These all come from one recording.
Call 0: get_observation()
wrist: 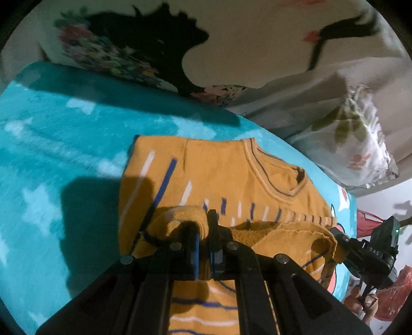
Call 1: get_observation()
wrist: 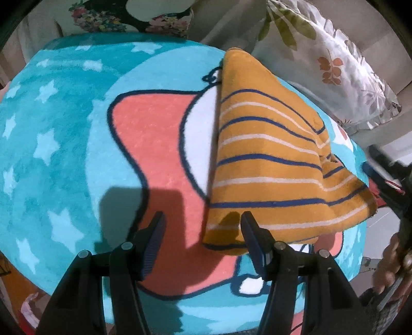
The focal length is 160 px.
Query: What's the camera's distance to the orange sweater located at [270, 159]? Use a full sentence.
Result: The z-distance from the camera to the orange sweater located at [270, 159] is 13.7 cm.
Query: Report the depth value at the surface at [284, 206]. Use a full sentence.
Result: Measured from the camera, the surface at [284, 206] is 12.9 cm away.
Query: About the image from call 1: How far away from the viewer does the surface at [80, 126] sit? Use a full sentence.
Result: The distance from the camera to the surface at [80, 126] is 15.6 cm.
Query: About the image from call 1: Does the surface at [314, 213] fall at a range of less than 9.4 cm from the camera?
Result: No
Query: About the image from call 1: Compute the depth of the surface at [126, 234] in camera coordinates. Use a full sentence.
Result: From where the picture was taken, the surface at [126, 234] is about 14.9 cm away.
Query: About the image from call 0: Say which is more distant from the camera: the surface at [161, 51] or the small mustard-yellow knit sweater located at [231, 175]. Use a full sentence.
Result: Of the surface at [161, 51] and the small mustard-yellow knit sweater located at [231, 175], the more remote from the camera is the small mustard-yellow knit sweater located at [231, 175].
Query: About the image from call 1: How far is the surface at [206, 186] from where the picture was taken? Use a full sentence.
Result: The distance from the camera to the surface at [206, 186] is 18.4 cm.
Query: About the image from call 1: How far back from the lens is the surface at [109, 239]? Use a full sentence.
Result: The surface at [109, 239] lies at roughly 14.1 cm from the camera.
